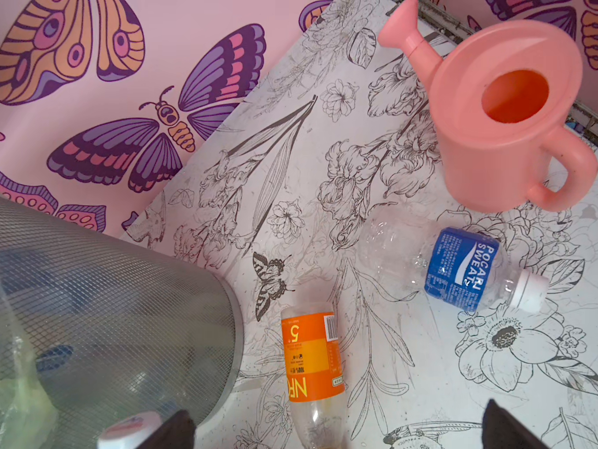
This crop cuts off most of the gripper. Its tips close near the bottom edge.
Relative to my fingers, the Pocari Sweat bottle near [458, 264] is on my right.
Relative to my fingers, the orange-labelled bottle near [314, 366] is on my left.
The approach depth from the fingertips to the orange-labelled bottle near [314, 366] is about 0.154m.
The fingertips would draw even with the Pocari Sweat bottle near [458, 264] after a forward move of 0.160m.
